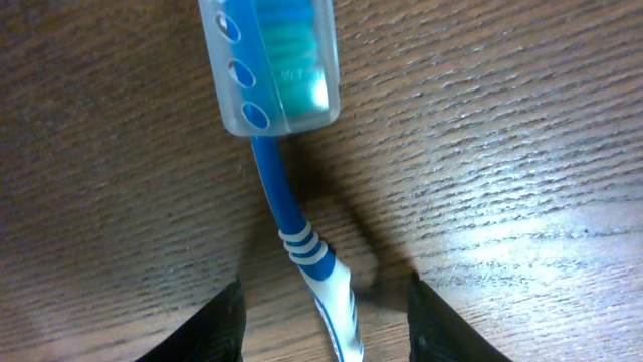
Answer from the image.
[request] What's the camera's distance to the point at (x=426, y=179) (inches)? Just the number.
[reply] 3.3
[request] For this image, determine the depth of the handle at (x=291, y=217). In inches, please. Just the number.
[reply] 3.1
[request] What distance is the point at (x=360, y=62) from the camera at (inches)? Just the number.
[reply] 2.9
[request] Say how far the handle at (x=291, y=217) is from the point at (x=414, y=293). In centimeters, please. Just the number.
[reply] 3.7
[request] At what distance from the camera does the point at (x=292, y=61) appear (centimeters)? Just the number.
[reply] 6.5
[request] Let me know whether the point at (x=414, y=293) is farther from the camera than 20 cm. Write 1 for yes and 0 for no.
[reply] 0
